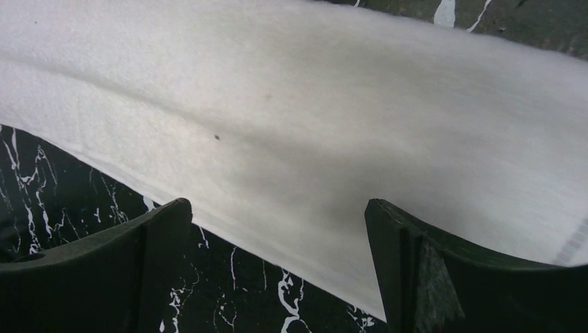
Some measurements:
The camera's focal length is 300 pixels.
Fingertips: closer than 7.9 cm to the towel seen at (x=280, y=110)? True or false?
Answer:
True.
